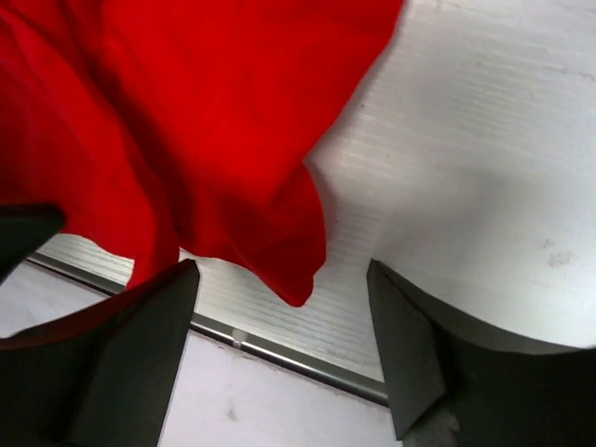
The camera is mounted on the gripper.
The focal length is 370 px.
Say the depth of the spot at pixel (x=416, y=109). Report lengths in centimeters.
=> 11.1 centimeters
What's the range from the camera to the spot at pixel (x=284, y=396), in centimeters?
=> 21.6 centimeters
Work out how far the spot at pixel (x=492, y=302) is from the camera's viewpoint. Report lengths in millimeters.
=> 140 millimeters
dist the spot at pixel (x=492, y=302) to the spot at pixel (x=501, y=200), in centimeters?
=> 4.4 centimeters
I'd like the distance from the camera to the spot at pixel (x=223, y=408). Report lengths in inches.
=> 9.8 inches
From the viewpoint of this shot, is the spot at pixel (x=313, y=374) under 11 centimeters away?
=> no
